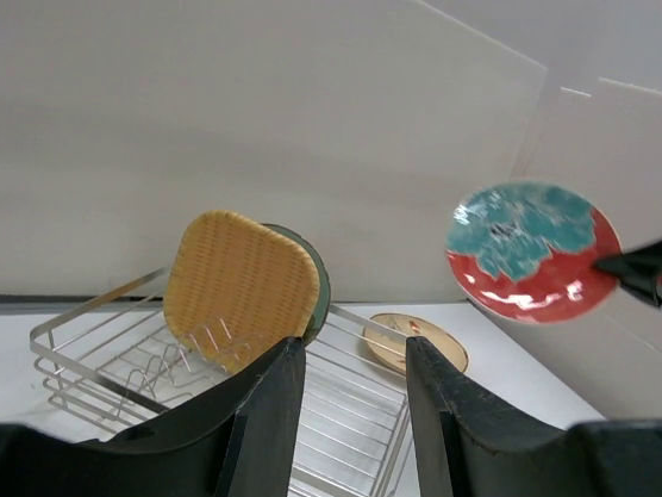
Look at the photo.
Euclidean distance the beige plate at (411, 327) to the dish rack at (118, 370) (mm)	511
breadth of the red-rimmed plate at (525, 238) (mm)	176
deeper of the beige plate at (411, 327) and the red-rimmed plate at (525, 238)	beige plate
